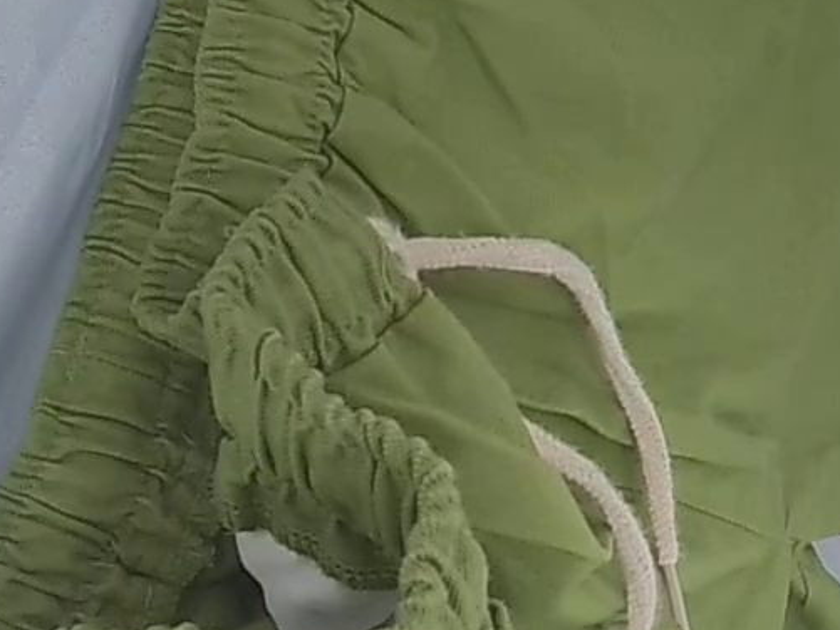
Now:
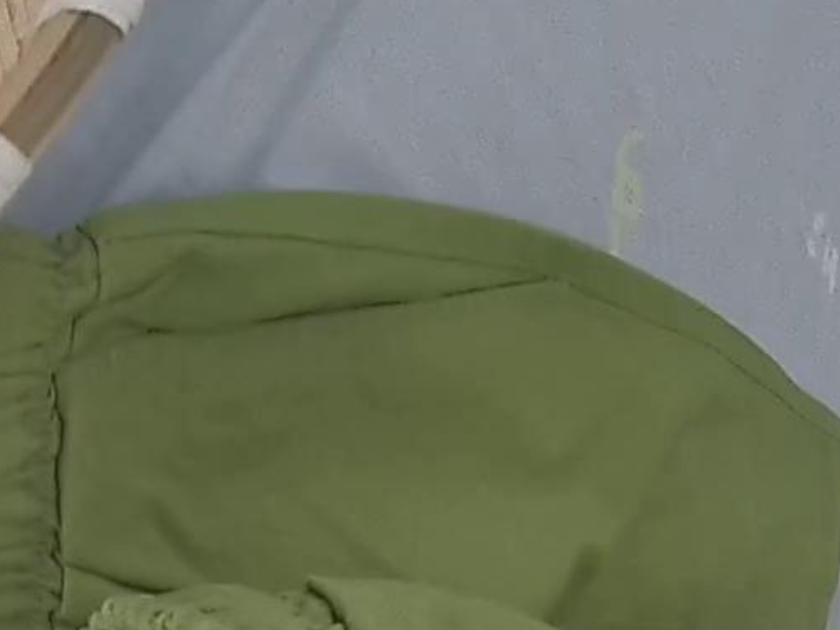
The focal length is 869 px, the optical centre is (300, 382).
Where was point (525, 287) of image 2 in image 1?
out of view
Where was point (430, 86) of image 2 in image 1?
out of view
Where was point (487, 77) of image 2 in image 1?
out of view
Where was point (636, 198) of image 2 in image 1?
out of view
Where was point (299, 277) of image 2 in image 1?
out of view
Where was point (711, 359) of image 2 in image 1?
out of view
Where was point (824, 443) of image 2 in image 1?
out of view
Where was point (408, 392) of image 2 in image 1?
out of view
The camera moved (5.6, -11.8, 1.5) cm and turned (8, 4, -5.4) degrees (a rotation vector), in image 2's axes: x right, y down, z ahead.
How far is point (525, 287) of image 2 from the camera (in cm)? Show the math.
In image 1: out of view, so can't triangulate
Depth by eye: about 25.7 cm
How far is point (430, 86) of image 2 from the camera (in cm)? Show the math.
In image 1: out of view, so can't triangulate
Depth by eye: about 24.8 cm
